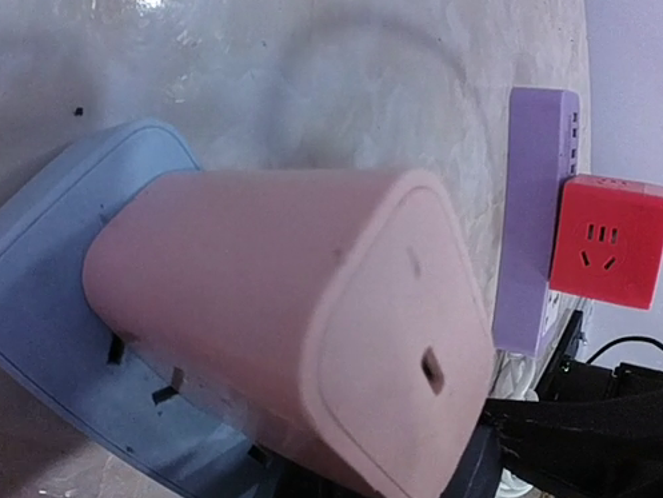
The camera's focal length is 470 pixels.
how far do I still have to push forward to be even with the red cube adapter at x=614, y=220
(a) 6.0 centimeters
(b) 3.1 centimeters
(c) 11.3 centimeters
c
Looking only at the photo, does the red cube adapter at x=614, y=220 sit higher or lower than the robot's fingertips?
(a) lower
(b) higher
b
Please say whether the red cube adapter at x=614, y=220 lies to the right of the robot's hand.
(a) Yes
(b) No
a
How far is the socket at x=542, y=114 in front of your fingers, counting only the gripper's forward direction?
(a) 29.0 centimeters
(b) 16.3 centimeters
b
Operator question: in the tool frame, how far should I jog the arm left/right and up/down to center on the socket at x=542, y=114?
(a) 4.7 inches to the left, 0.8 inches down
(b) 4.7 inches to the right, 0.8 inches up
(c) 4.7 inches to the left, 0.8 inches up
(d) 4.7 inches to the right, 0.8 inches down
b
